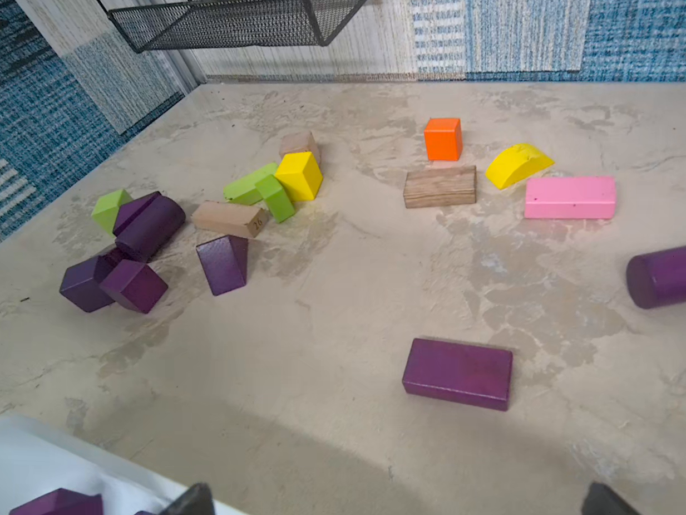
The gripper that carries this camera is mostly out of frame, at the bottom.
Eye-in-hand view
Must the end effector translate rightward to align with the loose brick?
yes

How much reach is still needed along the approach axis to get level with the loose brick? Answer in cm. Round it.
11 cm

